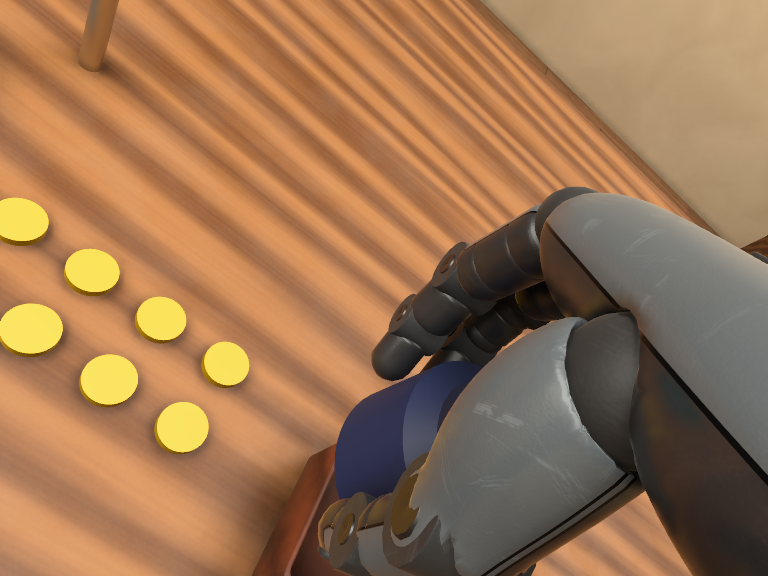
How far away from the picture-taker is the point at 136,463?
31.5cm

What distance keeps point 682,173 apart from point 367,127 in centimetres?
308.4

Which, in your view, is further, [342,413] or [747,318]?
[342,413]

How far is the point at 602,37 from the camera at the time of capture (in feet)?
9.135

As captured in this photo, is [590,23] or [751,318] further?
[590,23]

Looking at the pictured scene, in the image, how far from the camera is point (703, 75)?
9.009 feet

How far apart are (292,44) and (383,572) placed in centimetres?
54.6

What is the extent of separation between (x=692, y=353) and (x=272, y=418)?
0.333 m

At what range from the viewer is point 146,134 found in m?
0.417

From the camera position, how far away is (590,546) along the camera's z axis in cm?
48.3

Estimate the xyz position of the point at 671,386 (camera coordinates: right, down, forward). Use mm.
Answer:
(36, 12, 69)

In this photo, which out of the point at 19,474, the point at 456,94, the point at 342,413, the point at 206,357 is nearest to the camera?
the point at 19,474

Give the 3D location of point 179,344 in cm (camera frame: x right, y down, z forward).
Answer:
(-13.2, 3.6, 35.9)

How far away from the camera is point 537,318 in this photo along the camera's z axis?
178mm

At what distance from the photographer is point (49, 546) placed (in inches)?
10.89

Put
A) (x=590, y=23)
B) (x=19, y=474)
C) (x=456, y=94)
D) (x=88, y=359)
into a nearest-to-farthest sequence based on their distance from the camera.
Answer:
(x=19, y=474)
(x=88, y=359)
(x=456, y=94)
(x=590, y=23)

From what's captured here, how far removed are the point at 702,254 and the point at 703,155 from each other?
3.442 meters

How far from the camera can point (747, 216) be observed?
3149 millimetres

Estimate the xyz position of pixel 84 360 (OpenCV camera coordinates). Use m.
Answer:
(-0.174, 0.042, 0.323)

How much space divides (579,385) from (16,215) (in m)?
0.357

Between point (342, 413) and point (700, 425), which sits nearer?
point (700, 425)

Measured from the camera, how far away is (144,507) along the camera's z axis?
0.307m

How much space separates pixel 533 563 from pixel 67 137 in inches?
15.81
